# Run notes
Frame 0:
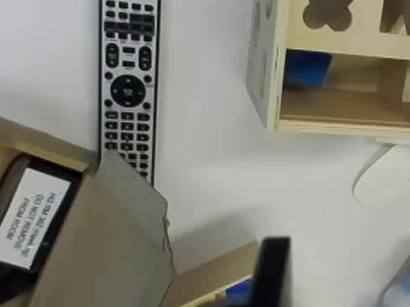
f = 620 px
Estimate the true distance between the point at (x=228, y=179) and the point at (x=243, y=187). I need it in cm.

1.8

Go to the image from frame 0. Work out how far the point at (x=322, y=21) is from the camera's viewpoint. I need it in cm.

48.1

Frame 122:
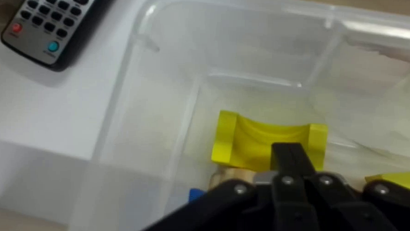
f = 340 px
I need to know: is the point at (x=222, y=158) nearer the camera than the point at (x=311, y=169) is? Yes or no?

No

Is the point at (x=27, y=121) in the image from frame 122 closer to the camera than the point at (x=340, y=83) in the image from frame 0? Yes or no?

Yes

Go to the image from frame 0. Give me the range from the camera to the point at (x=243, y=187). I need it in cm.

65.0

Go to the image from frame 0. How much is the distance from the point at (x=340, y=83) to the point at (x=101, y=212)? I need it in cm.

25.3

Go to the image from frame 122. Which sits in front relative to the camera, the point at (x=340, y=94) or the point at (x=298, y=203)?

point at (x=298, y=203)

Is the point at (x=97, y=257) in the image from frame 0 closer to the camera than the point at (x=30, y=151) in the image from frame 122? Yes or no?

No

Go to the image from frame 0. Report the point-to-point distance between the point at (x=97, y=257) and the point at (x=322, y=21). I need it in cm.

27.1

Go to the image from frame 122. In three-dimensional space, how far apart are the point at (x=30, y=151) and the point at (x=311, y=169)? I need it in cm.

19.8

